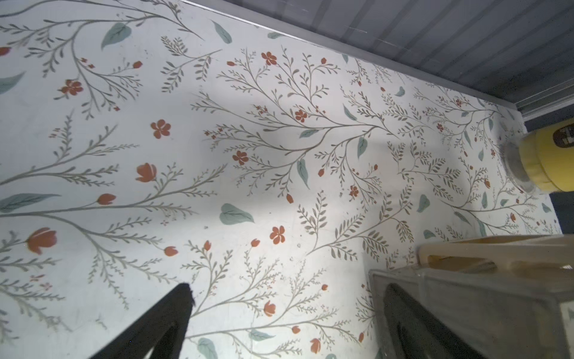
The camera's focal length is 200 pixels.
Please tell me the depth of pixel x=283, y=144 as seen from the camera. Answer in a sentence.
The camera is 22.2cm from pixel x=283, y=144.

Quick one: depth of pixel x=60, y=229? Tell me briefly.
About 14.2cm from the camera.

Work out how far pixel x=298, y=170 is from the camera's viewpoint. Answer in a sentence.
That's 22.1cm.

What's the distance to pixel x=160, y=50 from the camera position? Tell me briefly.
Looks like 19.7cm.

